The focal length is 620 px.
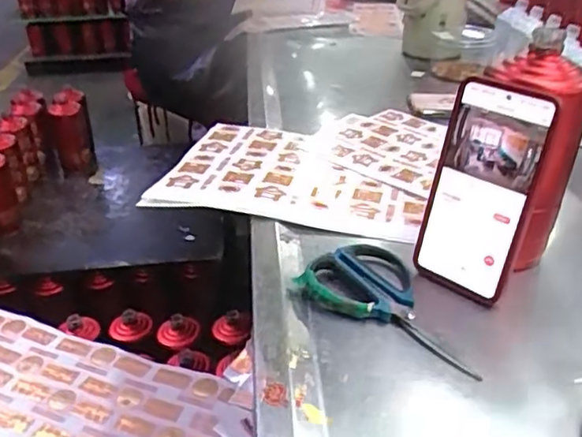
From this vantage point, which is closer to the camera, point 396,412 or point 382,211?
point 396,412

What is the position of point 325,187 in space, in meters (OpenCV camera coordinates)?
(0.037, -0.034, 0.673)

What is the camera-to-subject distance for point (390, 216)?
0.632 metres

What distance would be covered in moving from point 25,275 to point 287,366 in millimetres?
974

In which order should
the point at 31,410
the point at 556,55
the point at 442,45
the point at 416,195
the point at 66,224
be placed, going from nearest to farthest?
the point at 556,55
the point at 416,195
the point at 31,410
the point at 442,45
the point at 66,224

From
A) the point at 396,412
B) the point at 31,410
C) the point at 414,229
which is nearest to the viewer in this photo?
the point at 396,412

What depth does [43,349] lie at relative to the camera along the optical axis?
1.038 meters

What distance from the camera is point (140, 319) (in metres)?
1.138

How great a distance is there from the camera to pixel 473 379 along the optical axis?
43.1cm

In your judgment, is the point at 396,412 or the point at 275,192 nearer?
the point at 396,412

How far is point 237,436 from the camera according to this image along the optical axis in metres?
0.710

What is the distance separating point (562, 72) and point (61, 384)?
0.840 m

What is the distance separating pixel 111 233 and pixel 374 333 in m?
1.029

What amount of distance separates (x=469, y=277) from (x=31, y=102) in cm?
130.9

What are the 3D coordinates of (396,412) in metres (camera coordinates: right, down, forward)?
(0.069, 0.127, 0.406)

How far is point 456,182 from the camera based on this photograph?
503 millimetres

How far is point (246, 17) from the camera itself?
1.290 meters

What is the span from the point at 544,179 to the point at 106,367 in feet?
2.522

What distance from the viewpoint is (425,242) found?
1.737 ft

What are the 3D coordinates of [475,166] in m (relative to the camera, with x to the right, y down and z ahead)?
(0.148, -0.042, 0.495)

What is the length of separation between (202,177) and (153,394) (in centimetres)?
43.7

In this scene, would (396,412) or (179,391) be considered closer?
(396,412)

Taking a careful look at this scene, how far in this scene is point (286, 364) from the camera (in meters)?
0.434
